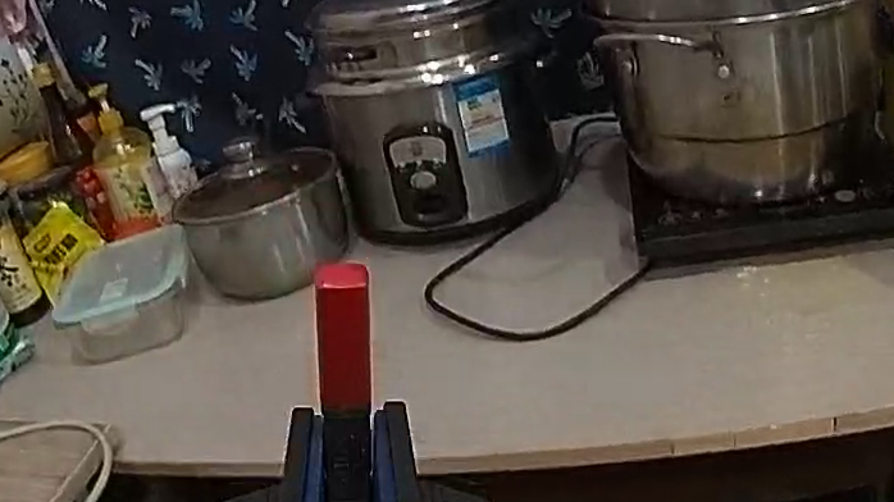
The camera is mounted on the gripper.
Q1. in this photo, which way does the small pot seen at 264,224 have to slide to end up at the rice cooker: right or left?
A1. Right

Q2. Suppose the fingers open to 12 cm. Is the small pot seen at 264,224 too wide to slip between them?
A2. Yes

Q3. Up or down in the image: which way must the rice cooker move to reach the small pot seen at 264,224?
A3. Down

